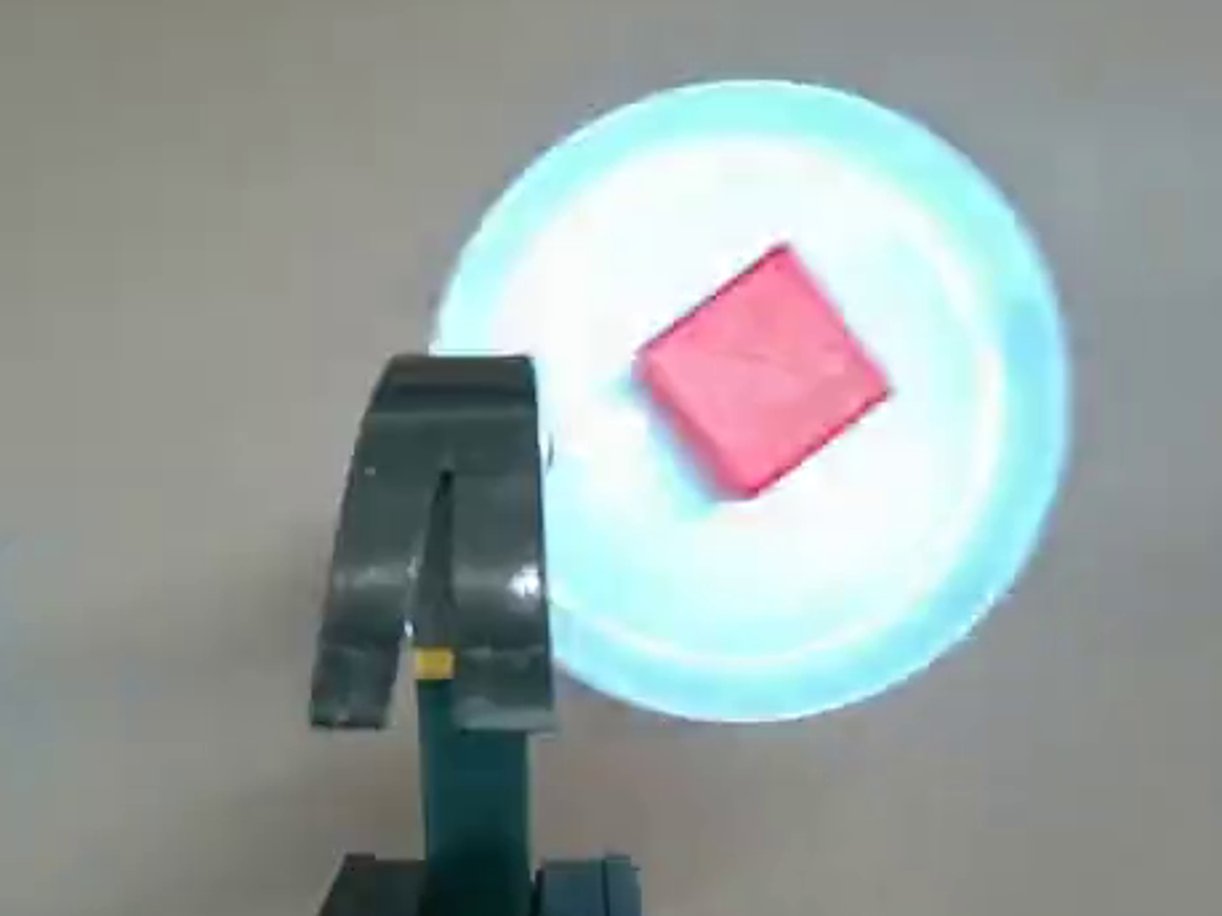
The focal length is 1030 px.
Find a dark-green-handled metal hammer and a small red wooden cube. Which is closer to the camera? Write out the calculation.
Dark-green-handled metal hammer: at (480, 826), depth ≈ 12.0 cm
Small red wooden cube: at (765, 374), depth ≈ 26.8 cm
Comparison: 12.0 < 26.8
Answer: dark-green-handled metal hammer
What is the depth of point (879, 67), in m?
0.311
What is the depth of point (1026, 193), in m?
0.313
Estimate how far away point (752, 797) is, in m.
0.327
